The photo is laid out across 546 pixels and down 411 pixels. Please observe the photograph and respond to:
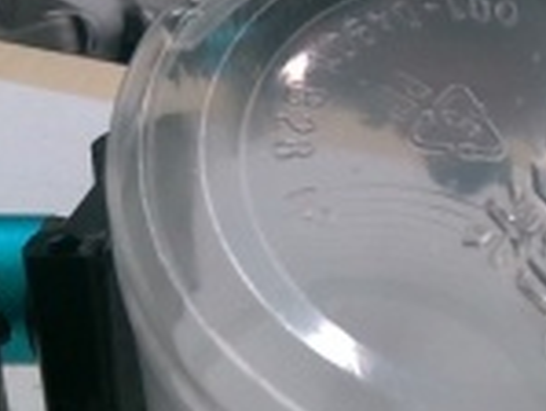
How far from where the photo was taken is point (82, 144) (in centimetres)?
50.4

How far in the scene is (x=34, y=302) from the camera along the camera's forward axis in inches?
3.31

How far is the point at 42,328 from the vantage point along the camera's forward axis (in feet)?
0.276

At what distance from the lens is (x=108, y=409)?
0.086 meters

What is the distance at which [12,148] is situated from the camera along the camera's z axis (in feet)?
1.610

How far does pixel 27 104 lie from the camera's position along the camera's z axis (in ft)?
1.795
